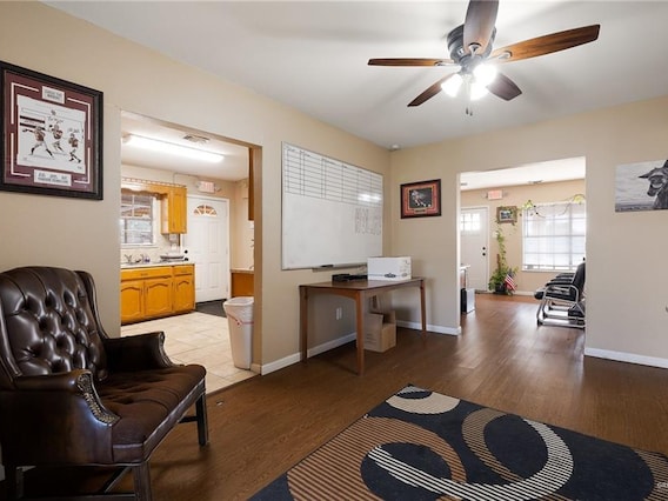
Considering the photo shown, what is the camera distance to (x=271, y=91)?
2.88 m

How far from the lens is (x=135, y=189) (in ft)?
18.2

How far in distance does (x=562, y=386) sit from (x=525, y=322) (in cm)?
232

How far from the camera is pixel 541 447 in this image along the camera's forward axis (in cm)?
177

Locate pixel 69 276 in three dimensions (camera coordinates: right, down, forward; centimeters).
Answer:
(-140, 14, 180)

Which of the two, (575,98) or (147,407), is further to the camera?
(575,98)

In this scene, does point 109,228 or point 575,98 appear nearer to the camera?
point 109,228

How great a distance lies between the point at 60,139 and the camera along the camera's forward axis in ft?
6.16

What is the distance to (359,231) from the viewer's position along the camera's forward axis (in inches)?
161

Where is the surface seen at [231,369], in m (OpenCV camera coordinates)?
(-0.94, 1.10, 3.05)

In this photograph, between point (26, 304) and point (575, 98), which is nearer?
point (26, 304)

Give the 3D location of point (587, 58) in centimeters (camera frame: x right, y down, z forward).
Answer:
(182, -138, 226)

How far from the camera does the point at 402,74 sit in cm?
253

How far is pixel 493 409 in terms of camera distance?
220cm

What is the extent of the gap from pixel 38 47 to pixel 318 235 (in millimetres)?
2398

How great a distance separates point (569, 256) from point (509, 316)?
305cm

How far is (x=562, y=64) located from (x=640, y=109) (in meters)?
1.33

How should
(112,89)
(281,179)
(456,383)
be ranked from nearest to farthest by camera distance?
(112,89), (456,383), (281,179)

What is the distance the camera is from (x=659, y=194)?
113 inches

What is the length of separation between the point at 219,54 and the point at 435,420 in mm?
2905

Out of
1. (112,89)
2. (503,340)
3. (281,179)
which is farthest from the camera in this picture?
(503,340)

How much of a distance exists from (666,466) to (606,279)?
2.02 m

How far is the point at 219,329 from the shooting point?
4.53 meters
